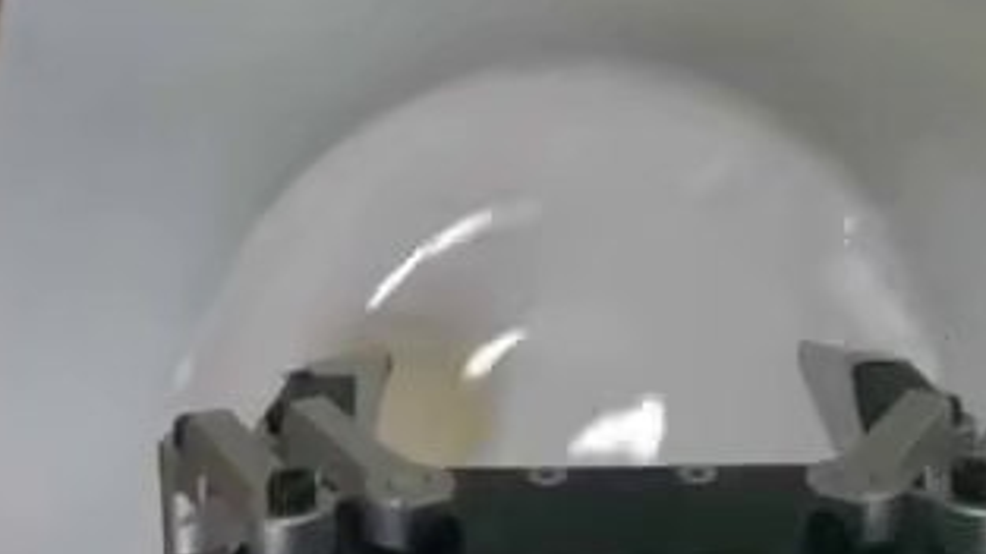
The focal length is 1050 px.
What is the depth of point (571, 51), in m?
0.429
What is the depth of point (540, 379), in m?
0.430
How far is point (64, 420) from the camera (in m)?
0.404
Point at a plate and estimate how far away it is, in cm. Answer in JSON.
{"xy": [574, 209], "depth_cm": 42.7}
